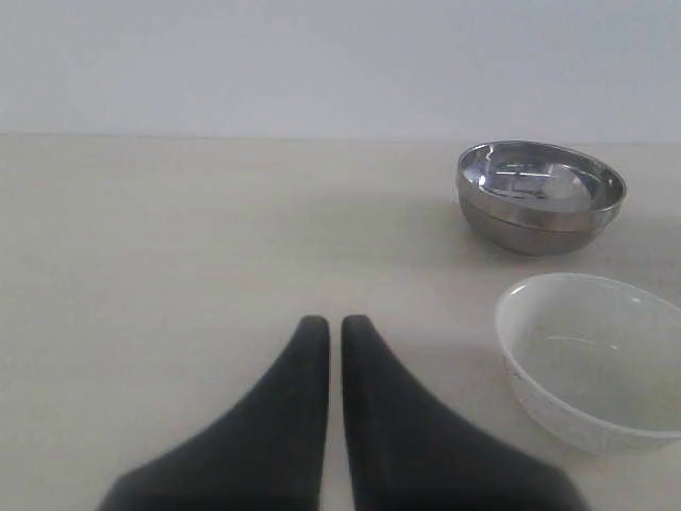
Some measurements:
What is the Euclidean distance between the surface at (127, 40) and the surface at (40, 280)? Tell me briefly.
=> 12.8 inches or so.
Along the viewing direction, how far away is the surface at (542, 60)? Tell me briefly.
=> Roughly 25.0 inches from the viewpoint.
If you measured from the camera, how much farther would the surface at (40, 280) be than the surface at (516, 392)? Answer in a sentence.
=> The surface at (40, 280) is 4.0 inches farther back.
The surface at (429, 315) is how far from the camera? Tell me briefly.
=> 15.7 inches.
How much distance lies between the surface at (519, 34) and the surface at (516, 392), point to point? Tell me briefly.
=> approx 17.8 inches
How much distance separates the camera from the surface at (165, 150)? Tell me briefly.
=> Around 25.6 inches.
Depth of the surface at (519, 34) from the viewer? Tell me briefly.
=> Approximately 24.2 inches.
